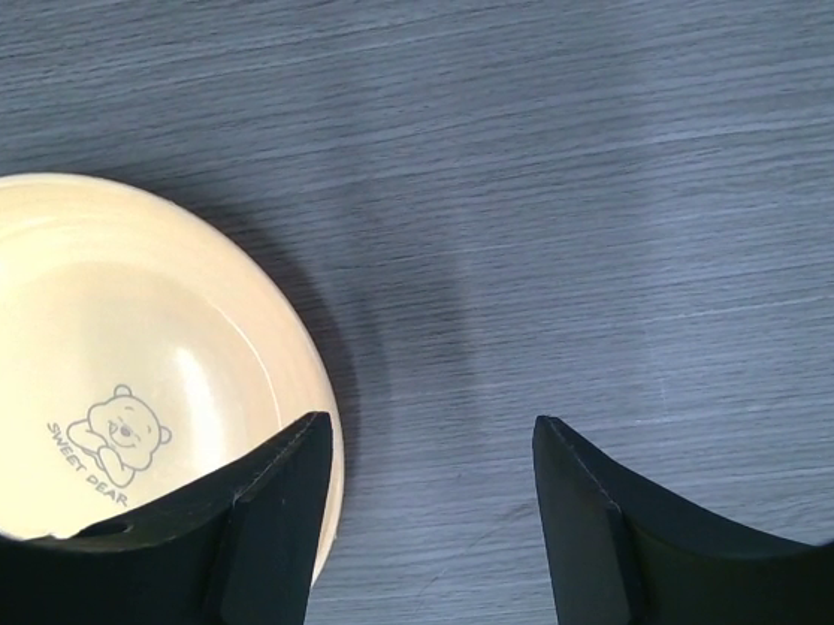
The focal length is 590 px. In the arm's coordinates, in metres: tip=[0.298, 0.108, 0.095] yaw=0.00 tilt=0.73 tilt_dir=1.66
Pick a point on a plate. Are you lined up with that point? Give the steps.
Plate: at (133, 355)
Going straight down, the gripper lands at: (448, 375)
Error right in the image ~ -0.121 m
Error up in the image ~ 0.007 m
Image right, in the arm's axes = (cos(yaw), sin(yaw)) = (cos(0.00), sin(0.00)) = (1.000, 0.000)
Image up, in the arm's axes = (-sin(yaw), cos(yaw)) = (0.000, 1.000)
Move = error right * image right + error up * image up = -0.121 * (1.000, 0.000) + 0.007 * (0.000, 1.000) = (-0.121, 0.007) m
New position = tip + move = (0.298, 0.108) + (-0.121, 0.007) = (0.177, 0.115) m
Distance to move = sqrt((-0.121)**2 + 0.007**2) = 0.121 m
Lined up (within 0.02 m)? 0.121 >= 0.02, so no
